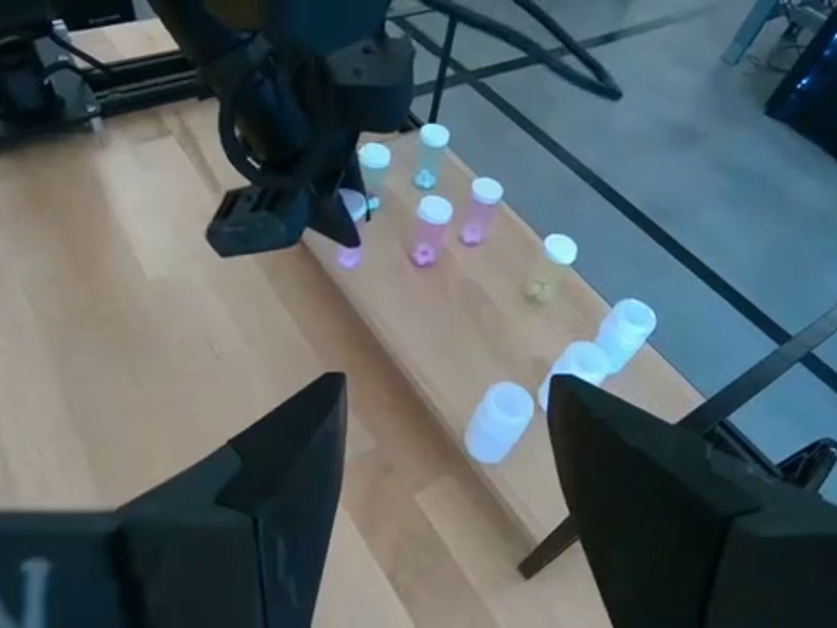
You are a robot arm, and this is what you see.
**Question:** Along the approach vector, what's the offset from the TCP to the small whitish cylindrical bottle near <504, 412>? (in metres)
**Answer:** 0.209

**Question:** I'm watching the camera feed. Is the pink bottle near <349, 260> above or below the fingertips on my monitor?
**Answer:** above

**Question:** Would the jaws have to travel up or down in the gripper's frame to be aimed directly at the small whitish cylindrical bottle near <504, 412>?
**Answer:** down

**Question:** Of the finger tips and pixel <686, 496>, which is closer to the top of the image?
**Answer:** the finger tips

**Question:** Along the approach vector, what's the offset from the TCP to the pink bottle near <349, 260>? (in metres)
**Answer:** 0.374

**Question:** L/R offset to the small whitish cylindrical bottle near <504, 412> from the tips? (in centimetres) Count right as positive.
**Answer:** 5.9

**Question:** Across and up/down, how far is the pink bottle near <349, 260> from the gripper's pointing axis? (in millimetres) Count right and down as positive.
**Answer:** (-48, 80)

